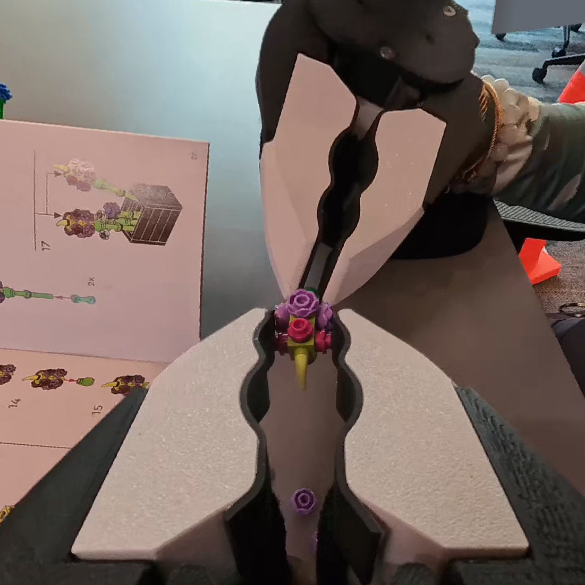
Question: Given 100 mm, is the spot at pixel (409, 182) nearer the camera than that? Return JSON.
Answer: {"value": false}

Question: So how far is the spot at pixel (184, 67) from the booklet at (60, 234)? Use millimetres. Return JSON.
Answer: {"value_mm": 324}

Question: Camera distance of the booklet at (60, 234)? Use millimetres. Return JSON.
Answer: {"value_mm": 199}

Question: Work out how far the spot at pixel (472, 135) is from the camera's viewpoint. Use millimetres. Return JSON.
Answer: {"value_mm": 182}

